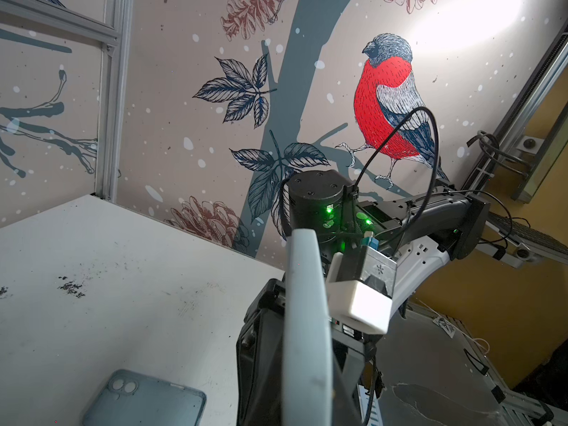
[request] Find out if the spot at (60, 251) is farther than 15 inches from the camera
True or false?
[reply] True
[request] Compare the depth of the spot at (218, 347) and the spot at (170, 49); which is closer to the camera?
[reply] The spot at (218, 347)
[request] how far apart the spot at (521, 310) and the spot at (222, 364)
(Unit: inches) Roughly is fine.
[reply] 42 inches
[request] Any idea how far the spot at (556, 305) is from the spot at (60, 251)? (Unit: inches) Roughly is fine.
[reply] 60 inches
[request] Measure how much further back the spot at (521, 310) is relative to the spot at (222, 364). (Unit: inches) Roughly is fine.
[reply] 15 inches
